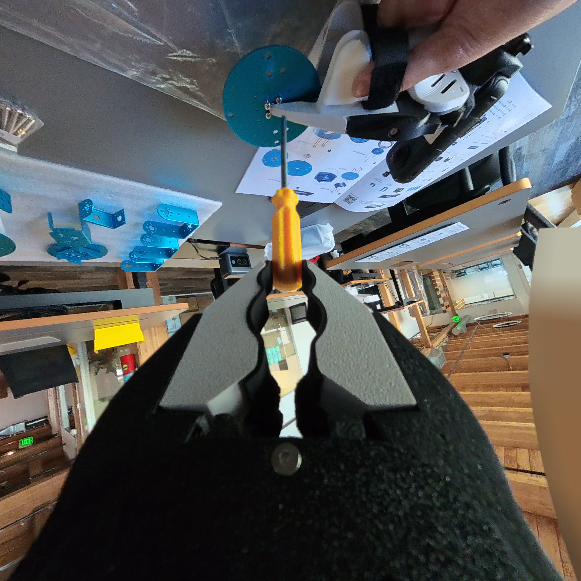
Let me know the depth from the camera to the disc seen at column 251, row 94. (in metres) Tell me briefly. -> It's roughly 0.187 metres from the lens.
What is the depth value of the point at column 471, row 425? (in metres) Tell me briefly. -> Estimated at 0.059 metres.
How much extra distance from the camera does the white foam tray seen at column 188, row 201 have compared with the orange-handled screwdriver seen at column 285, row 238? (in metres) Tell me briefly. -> Close to 0.228 metres.
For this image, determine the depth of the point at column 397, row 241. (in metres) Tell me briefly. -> 1.010 metres from the camera.
